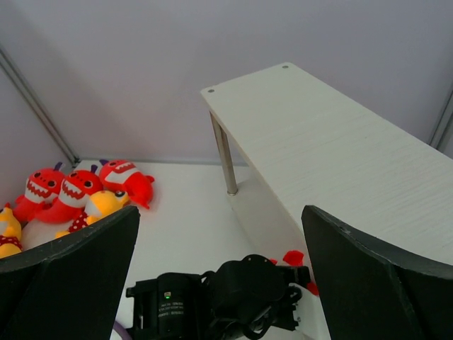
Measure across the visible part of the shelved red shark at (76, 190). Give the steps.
Physical span ~ 20.0 cm
Opposite edges: (48, 222), (95, 170)
Apparent span = sqrt((95 - 48)**2 + (222 - 170)**2) = 70 px
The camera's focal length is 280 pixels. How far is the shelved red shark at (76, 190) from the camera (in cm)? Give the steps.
Distance = focal length * physical span / apparent span = 280 * 20.0 / 70 = 80.0 cm
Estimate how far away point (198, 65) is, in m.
0.721
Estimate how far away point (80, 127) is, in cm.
97.2
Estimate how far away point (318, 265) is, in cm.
12.5
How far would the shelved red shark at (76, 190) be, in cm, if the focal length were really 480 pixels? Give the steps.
Distance = focal length * physical span / apparent span = 480 * 20.0 / 70 = 137.1 cm
